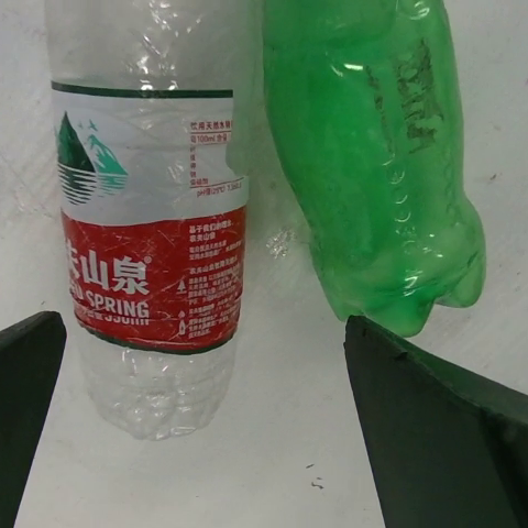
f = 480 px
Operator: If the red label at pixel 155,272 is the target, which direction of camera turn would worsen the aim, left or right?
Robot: right
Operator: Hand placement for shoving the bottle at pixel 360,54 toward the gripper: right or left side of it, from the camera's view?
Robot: right
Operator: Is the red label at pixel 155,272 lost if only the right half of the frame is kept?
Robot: yes
